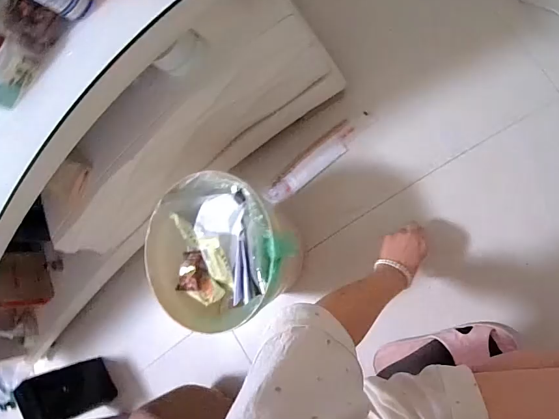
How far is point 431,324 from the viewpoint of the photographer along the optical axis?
0.64 meters

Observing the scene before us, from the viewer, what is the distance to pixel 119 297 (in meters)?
0.98

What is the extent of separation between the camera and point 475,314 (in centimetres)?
61.4

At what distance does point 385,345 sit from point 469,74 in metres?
0.53

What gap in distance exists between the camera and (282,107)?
697mm

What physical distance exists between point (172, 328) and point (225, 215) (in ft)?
1.38

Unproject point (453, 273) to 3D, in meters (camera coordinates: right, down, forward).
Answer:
(0.295, 0.108, 0.637)

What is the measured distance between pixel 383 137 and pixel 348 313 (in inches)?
14.49

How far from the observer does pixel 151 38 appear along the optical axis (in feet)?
1.34

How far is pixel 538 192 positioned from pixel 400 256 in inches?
11.22

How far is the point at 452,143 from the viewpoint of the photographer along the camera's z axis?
2.156ft

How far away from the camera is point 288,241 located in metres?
0.76

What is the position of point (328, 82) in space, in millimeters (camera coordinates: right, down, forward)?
(76, -226, 694)

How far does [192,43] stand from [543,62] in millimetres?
613

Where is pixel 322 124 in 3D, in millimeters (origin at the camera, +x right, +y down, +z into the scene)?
(78, -165, 774)

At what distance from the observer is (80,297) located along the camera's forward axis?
88.7cm

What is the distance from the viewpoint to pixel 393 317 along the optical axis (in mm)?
665
